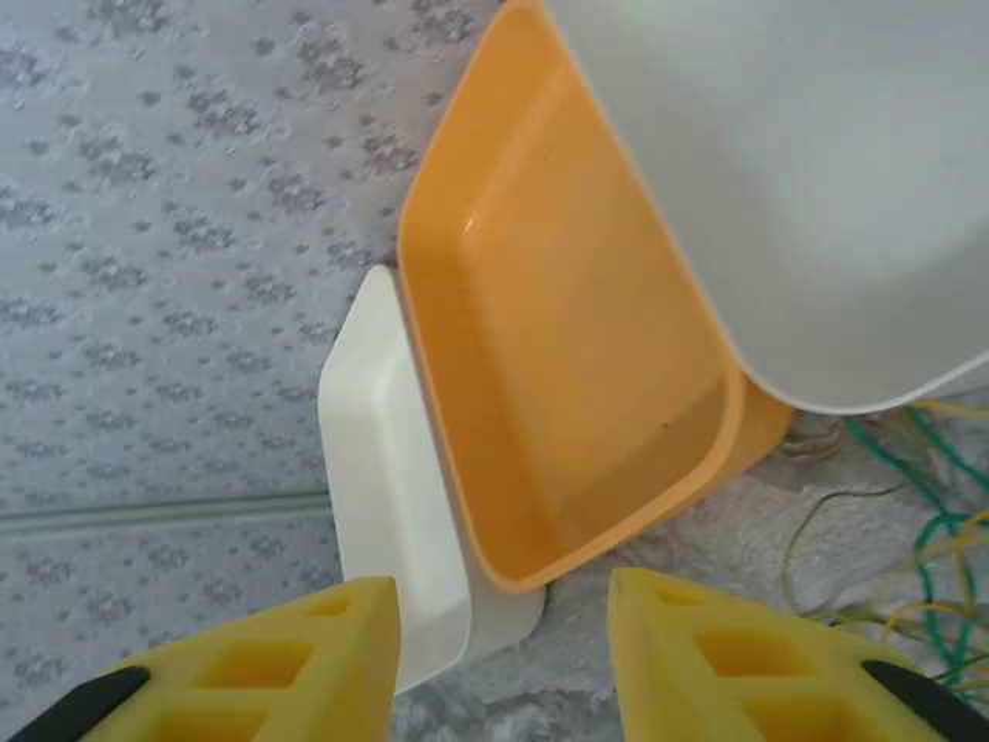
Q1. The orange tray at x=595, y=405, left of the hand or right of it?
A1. Right

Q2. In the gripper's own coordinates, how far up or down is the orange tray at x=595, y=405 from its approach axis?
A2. Down 5.0 inches

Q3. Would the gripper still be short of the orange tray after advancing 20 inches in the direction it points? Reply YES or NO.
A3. NO

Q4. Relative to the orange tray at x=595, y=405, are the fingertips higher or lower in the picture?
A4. Lower

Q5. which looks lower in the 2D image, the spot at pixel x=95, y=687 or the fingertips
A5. The spot at pixel x=95, y=687

